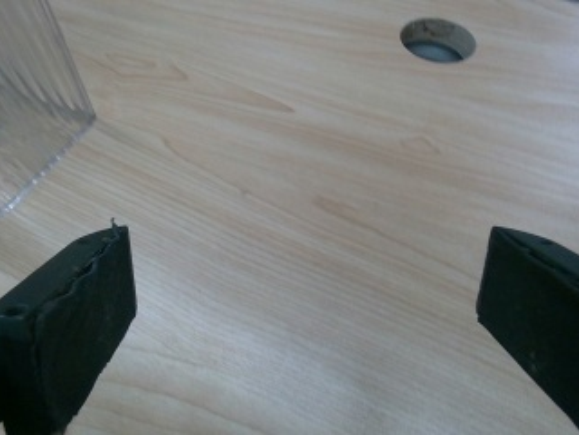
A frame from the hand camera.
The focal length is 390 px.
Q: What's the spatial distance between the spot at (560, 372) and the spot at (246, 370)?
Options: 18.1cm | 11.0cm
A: 11.0cm
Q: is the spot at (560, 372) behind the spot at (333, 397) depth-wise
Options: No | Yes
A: No
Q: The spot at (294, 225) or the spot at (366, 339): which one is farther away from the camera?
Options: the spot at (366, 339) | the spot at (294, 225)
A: the spot at (294, 225)
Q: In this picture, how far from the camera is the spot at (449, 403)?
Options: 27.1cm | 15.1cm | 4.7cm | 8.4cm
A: 15.1cm
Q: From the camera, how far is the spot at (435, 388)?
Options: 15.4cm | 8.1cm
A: 15.4cm
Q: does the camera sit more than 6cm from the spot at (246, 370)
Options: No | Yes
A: Yes
